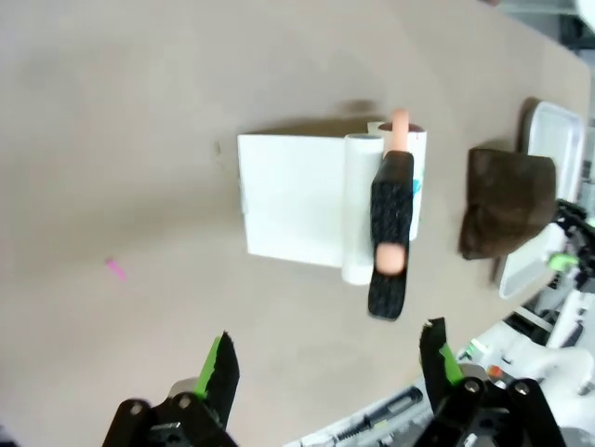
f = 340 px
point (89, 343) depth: 25.2 cm
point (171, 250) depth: 26.1 cm
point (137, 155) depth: 22.3 cm
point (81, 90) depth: 18.7 cm
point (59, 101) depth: 18.2 cm
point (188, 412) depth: 9.6 cm
